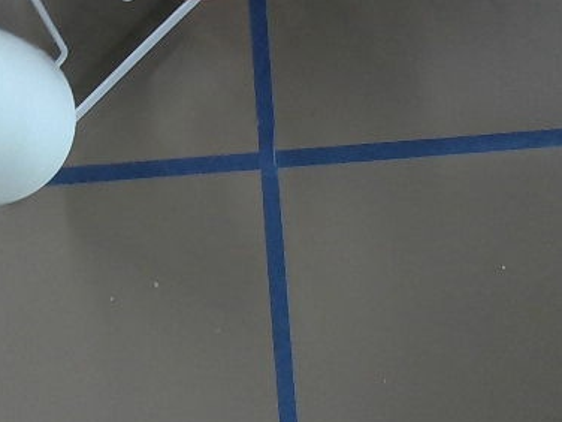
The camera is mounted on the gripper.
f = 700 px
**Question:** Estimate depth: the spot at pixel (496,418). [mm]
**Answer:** 395 mm.

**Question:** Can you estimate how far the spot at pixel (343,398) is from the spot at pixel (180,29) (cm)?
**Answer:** 22.6 cm.

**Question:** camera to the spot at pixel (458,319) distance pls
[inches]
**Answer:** 15.6 in.

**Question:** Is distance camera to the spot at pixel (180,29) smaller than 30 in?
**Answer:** Yes.

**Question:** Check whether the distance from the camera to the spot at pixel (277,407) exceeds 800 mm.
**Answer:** No.

